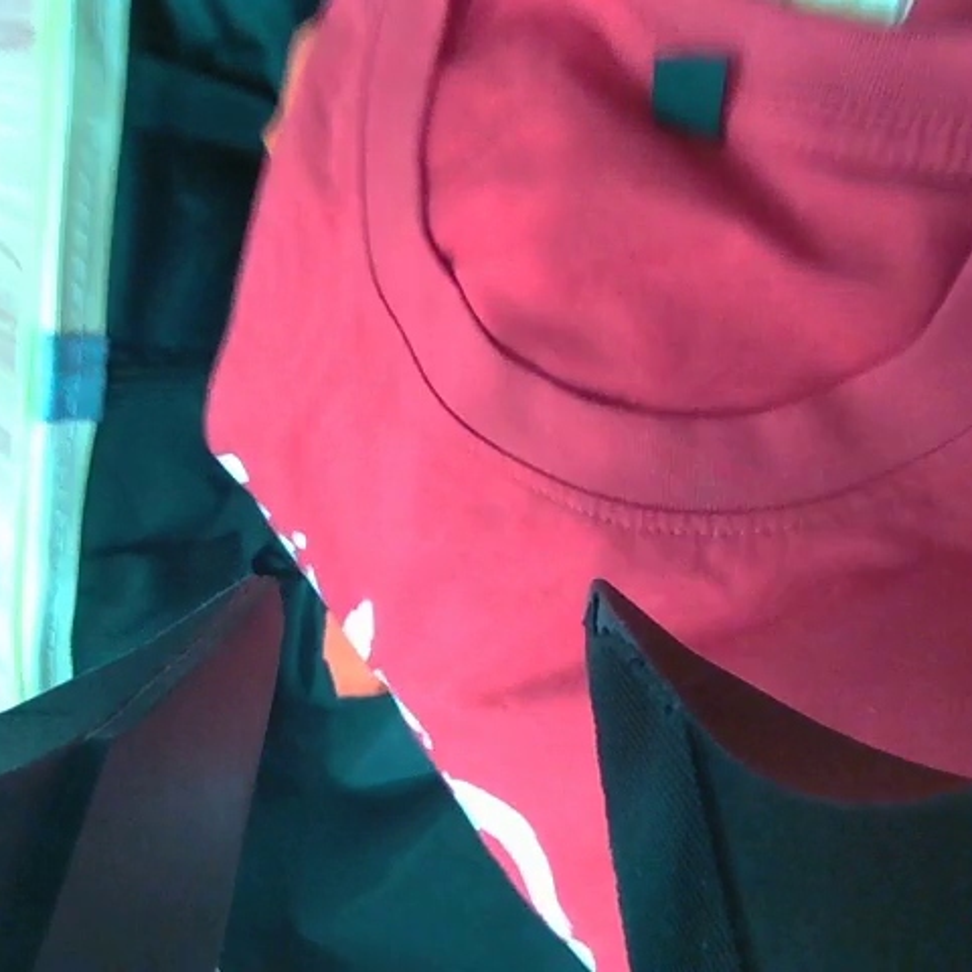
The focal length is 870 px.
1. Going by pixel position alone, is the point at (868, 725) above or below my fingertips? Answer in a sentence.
The point at (868, 725) appears below the fingertips in the shot.
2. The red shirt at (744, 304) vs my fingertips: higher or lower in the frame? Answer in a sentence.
The red shirt at (744, 304) is higher in the frame.
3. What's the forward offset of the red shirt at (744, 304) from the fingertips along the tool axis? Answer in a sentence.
The approach depth from the fingertips to the red shirt at (744, 304) is about 5.7 cm.
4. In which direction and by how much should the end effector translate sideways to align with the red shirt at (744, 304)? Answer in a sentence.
The horizontal offset in the image from the tool tip to the red shirt at (744, 304) is 6.2 cm to the right.
